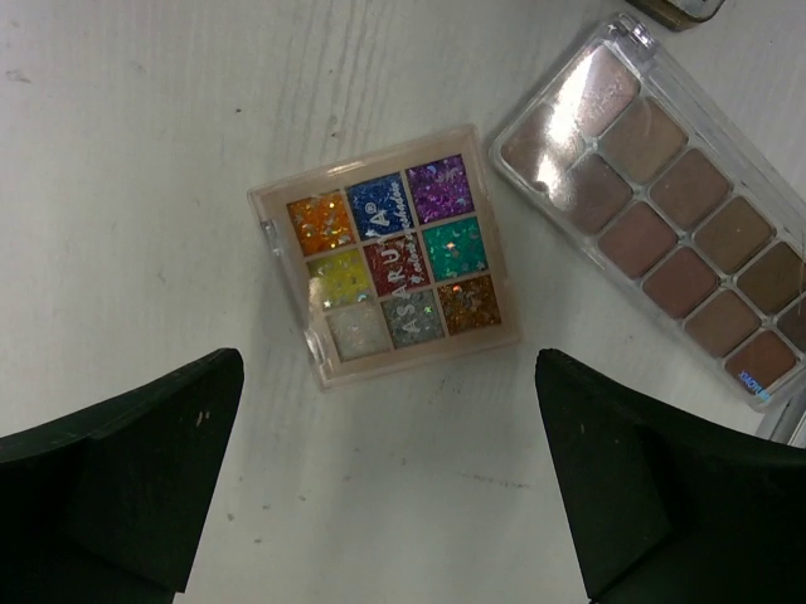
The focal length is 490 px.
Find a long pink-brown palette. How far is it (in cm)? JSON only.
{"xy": [674, 214], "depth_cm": 15.0}
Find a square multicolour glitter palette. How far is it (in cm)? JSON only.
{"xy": [392, 258], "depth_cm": 15.9}
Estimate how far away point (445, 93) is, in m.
0.144
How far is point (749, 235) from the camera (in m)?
0.151
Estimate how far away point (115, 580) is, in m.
0.088
